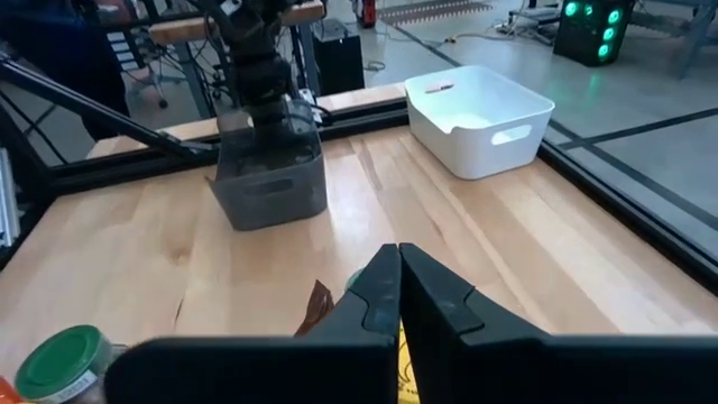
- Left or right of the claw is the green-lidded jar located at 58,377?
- Left for the green-lidded jar located at 58,377.
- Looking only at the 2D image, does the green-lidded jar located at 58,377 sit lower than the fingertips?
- Yes.
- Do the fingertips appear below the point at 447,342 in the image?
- No.
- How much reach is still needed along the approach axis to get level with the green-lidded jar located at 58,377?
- The green-lidded jar located at 58,377 is 6.1 cm ahead.
